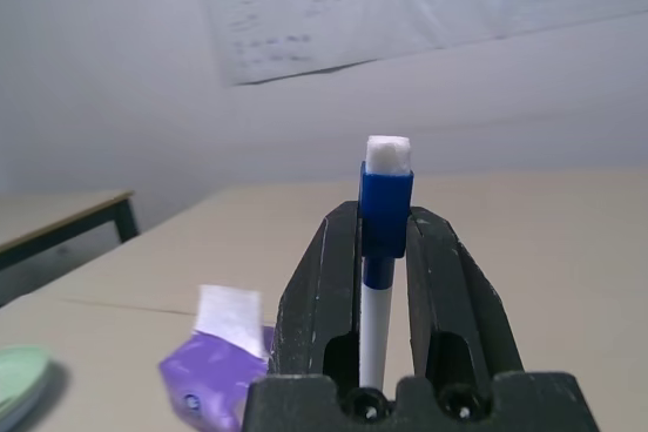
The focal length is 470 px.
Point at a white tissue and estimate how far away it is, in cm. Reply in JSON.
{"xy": [228, 316], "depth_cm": 41.4}
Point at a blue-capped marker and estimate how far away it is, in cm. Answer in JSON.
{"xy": [387, 171], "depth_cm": 11.3}
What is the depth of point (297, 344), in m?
0.078
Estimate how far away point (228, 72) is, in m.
1.559
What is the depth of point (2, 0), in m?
1.867
